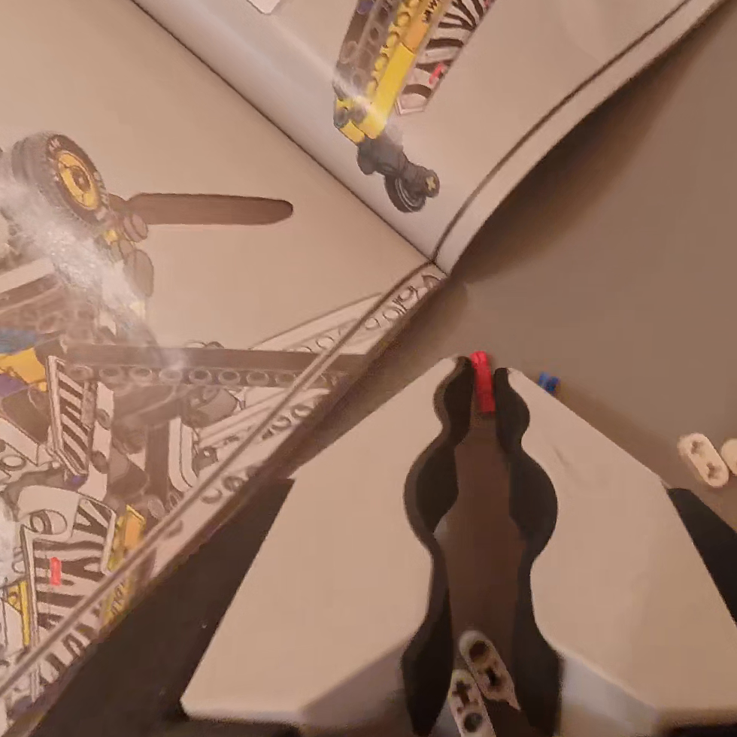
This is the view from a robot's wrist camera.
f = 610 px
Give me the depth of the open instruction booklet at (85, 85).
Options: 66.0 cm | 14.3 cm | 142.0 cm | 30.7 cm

14.3 cm

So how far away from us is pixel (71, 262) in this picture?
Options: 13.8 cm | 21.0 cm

13.8 cm

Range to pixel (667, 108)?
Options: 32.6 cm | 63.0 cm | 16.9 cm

16.9 cm

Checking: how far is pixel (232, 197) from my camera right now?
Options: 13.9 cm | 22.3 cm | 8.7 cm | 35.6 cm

13.9 cm

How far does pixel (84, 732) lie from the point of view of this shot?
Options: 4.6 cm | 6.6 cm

6.6 cm

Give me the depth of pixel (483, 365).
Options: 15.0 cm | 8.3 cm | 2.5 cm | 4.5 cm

15.0 cm

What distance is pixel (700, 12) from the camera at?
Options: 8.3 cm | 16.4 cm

16.4 cm

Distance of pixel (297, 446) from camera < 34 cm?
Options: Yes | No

Yes

